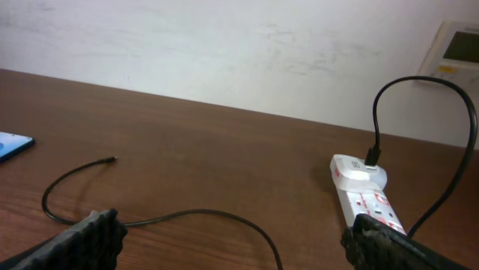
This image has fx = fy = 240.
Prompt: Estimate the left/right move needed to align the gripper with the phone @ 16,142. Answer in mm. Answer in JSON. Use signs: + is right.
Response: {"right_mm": -348}

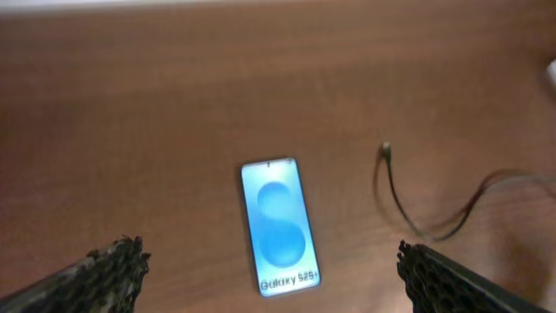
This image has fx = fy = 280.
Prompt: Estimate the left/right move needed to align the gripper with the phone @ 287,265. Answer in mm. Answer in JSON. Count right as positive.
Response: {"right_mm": 10}

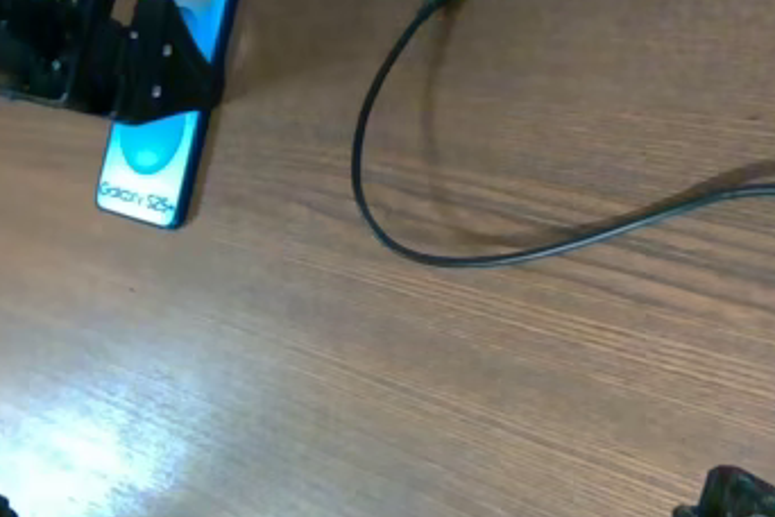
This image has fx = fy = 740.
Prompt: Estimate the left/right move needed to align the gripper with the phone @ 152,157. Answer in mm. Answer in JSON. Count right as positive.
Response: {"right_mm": -119}

